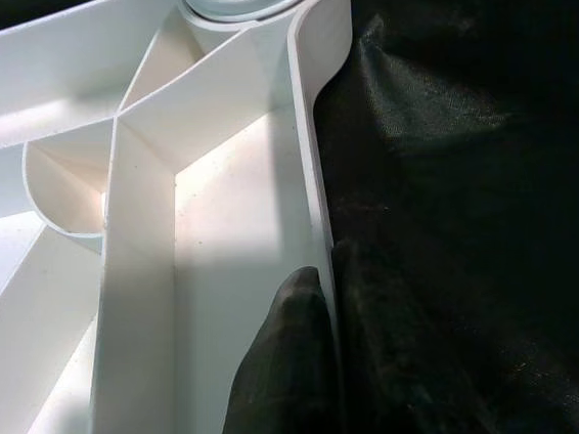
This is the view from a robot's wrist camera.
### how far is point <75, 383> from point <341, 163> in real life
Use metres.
0.116 metres

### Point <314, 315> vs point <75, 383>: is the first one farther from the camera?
no

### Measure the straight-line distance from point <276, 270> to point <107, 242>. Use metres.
0.052 metres

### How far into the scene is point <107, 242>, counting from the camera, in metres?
0.122 metres

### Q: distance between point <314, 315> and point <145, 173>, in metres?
0.101 metres

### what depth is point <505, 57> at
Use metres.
0.134 metres

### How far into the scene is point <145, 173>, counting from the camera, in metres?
0.147 metres

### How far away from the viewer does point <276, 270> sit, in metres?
0.133 metres

